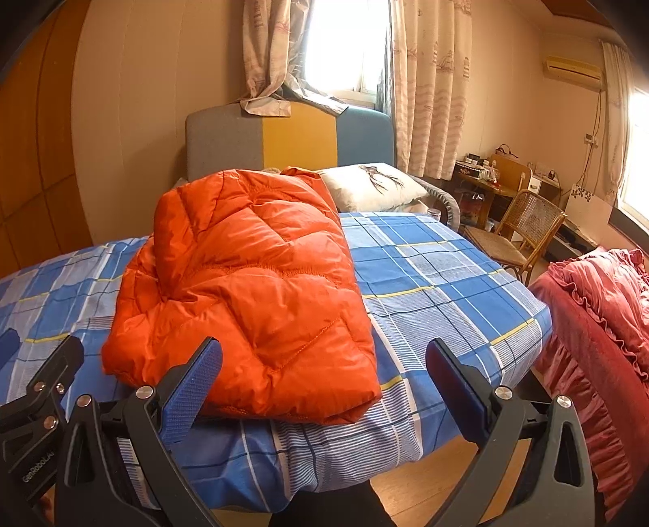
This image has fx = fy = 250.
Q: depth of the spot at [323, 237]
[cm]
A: About 27.0 cm
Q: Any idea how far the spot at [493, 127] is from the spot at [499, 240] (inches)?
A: About 52.3 in
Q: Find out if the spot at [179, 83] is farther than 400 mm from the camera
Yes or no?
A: Yes
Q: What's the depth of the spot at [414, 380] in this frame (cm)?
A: About 26.4 cm
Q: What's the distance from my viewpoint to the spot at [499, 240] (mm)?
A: About 1131 mm
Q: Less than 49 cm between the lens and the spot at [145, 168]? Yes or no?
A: No
